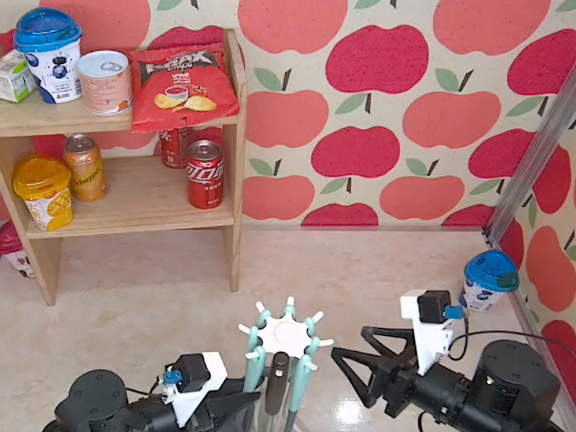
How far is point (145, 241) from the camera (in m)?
1.212
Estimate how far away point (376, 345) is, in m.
0.699
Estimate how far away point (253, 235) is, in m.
1.231
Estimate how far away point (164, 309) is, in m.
1.096
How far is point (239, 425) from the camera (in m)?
0.718
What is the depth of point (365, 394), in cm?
61.5
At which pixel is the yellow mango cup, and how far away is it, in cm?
(48, 203), 87.9 cm
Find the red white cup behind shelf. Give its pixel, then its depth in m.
(7, 243), 1.070 m
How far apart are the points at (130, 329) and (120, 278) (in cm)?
14.2
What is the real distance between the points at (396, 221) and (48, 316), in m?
0.830
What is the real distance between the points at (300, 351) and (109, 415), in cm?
20.8
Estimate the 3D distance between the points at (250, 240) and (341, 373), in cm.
38.7
